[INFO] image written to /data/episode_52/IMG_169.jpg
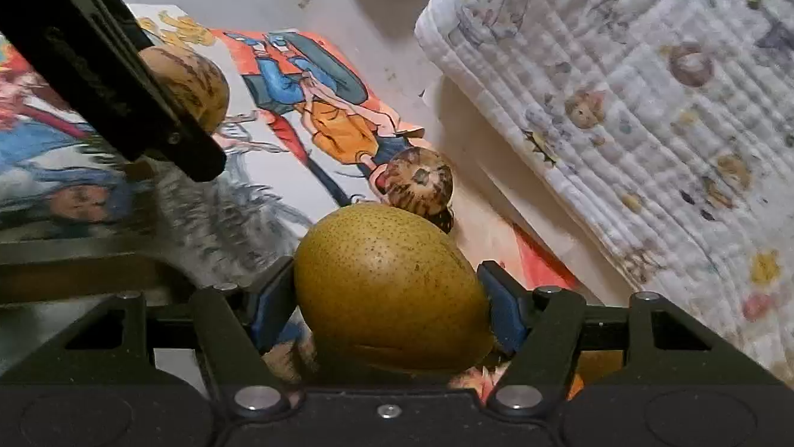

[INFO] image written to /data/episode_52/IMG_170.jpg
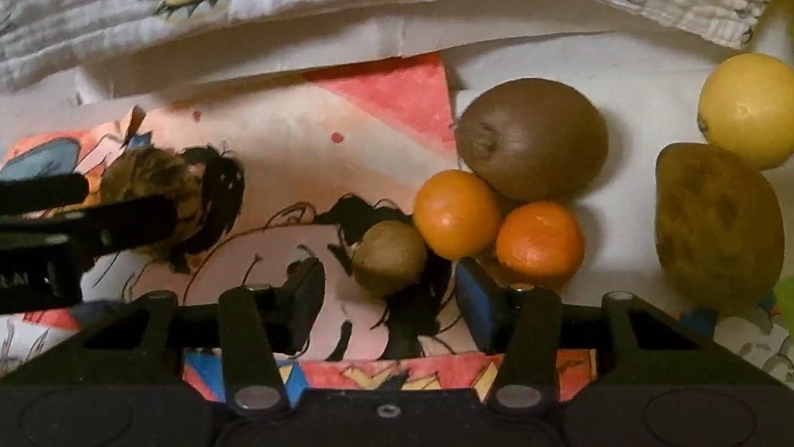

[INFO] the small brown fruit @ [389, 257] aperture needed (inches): 1.1
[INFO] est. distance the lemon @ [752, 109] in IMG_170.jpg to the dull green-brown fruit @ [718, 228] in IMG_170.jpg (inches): 3.1
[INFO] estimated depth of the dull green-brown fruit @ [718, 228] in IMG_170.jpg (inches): 4.5
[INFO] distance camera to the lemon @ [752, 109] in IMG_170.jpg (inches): 5.9
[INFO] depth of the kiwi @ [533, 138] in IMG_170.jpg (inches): 6.2
